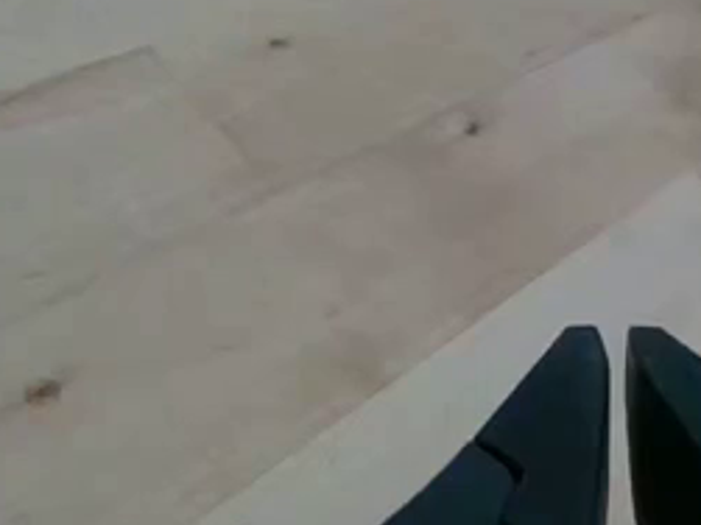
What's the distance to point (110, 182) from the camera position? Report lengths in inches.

Approximately 7.4 inches.

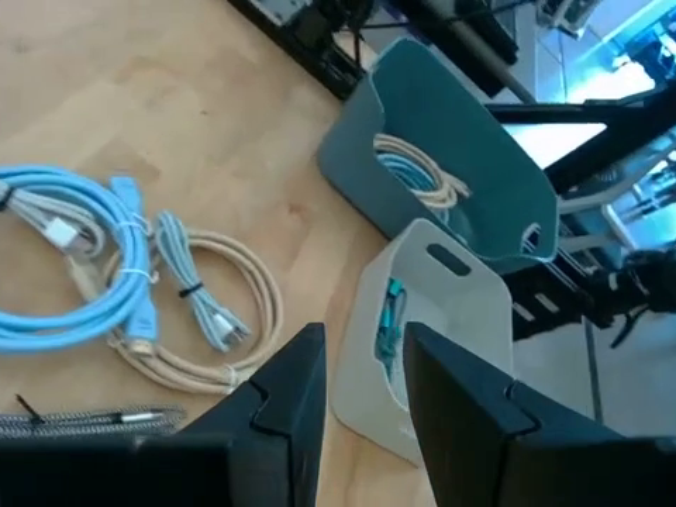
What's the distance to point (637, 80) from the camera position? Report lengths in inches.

Approximately 167.3 inches.

